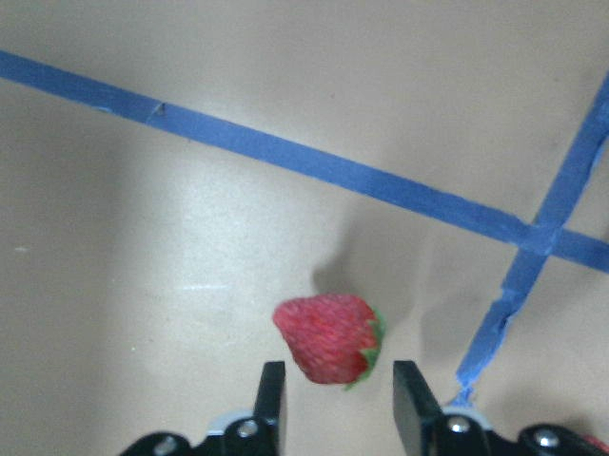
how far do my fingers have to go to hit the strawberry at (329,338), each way left: 0.2 inches / up: 0.9 inches / back: 0.6 inches
